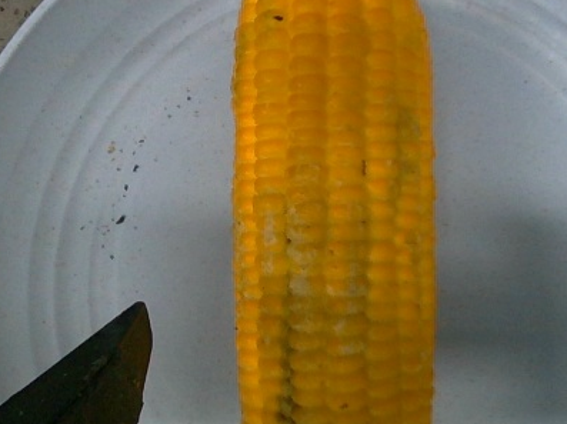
<question>Will moving the gripper forward by 7.3 centimetres overshoot the corn at [332, 82] at the fingertips? True or false?</question>
<answer>true</answer>
<question>Relative to the line the gripper points along, is the corn at [332, 82] more than 1.6 centimetres off? True or false?</question>
<answer>true</answer>
